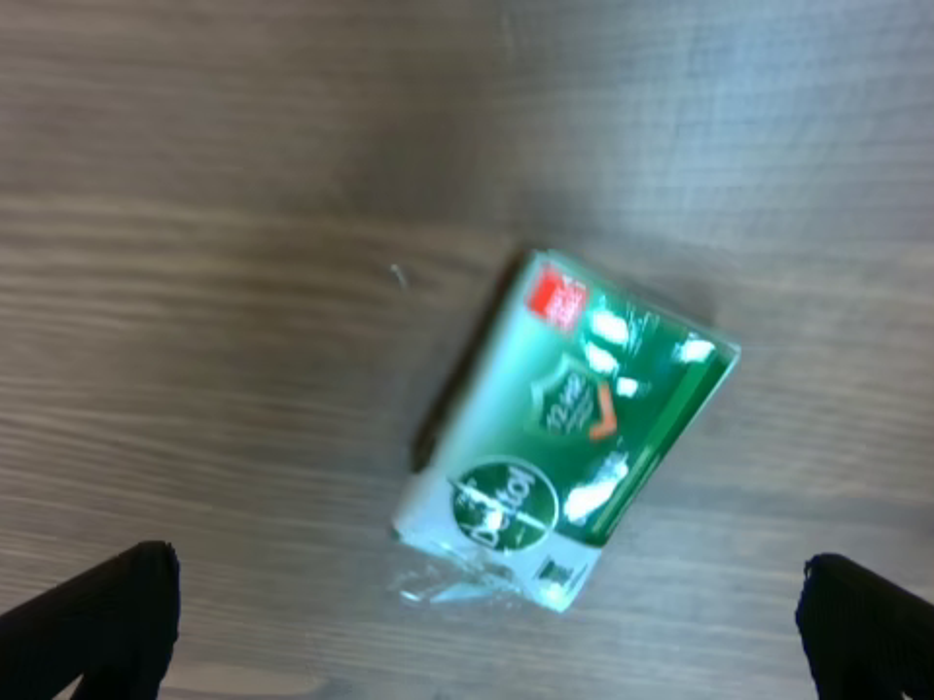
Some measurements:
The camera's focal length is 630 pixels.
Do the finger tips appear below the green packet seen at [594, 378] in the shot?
yes
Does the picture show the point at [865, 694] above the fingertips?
no
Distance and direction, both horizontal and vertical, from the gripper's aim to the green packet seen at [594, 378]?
2.5cm right, then 0.0cm up
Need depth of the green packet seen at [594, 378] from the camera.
15.1cm
